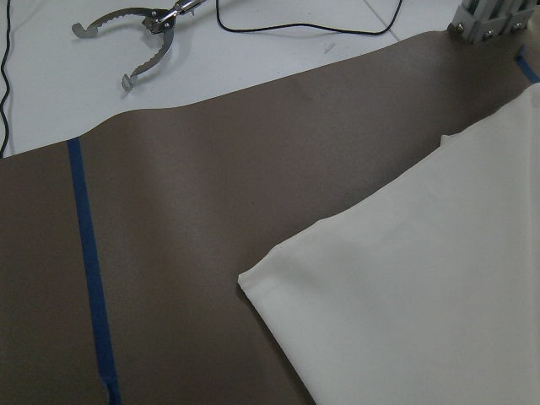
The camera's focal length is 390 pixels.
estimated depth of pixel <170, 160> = 32 cm.
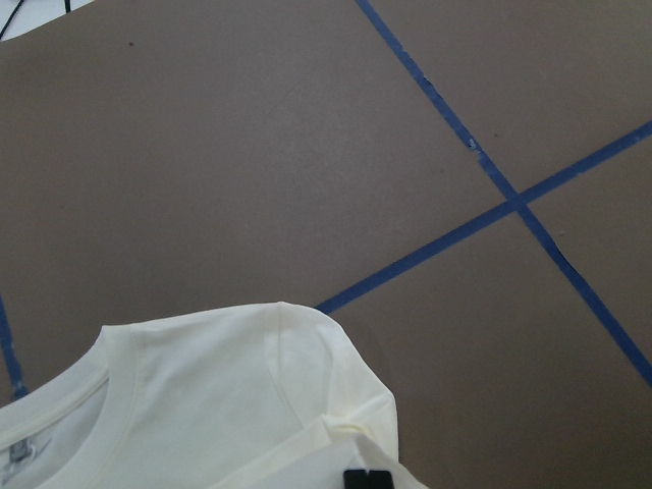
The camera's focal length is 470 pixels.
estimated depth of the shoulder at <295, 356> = 33 cm.
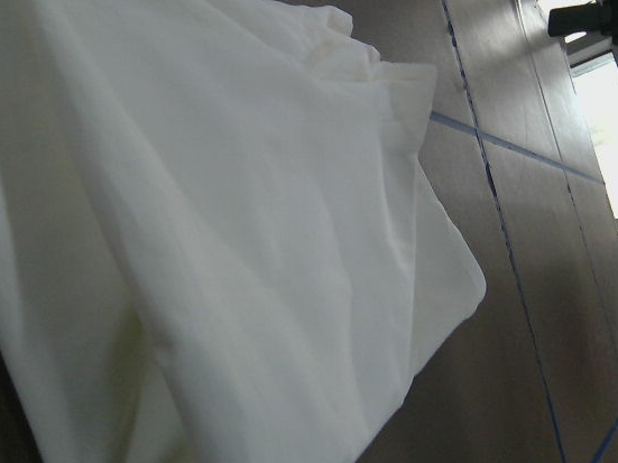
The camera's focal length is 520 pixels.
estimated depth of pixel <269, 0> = 34 cm.
